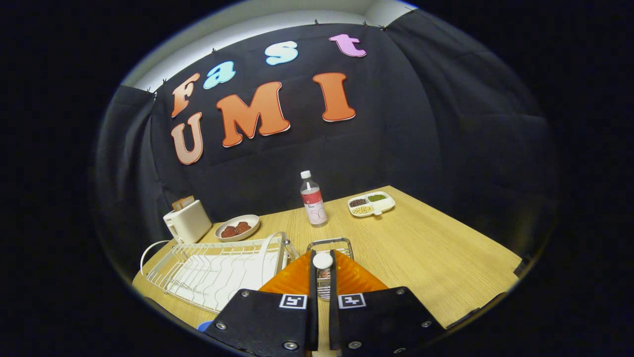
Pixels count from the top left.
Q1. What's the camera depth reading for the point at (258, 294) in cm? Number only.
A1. 6.5

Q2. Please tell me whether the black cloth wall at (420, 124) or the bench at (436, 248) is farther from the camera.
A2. black cloth wall

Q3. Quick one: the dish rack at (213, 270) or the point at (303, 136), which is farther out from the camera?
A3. point at (303, 136)

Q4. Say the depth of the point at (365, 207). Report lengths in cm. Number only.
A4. 50.4

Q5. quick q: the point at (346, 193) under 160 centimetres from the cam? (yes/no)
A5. Yes

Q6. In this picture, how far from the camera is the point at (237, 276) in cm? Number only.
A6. 28.1

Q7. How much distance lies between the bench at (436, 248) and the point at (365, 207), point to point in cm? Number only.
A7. 28.1

